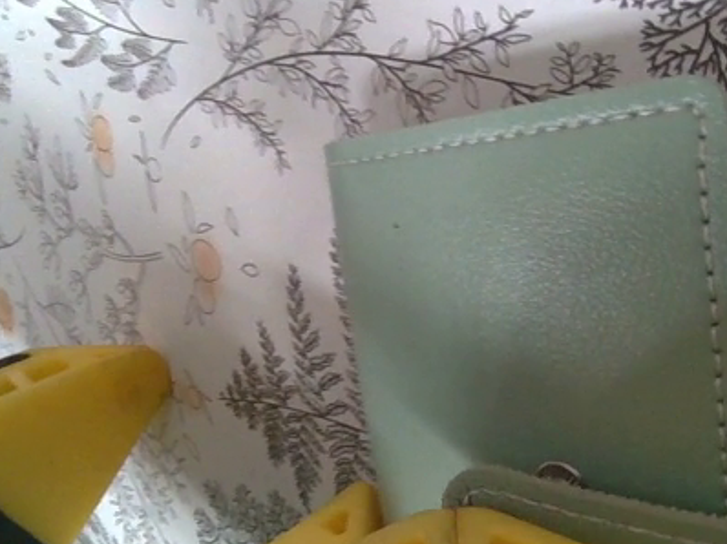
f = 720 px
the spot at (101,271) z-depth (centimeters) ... 23.4
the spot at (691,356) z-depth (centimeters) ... 7.5
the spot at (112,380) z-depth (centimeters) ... 20.6
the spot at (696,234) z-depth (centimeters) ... 7.3
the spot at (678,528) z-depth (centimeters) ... 7.5
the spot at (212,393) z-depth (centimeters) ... 19.8
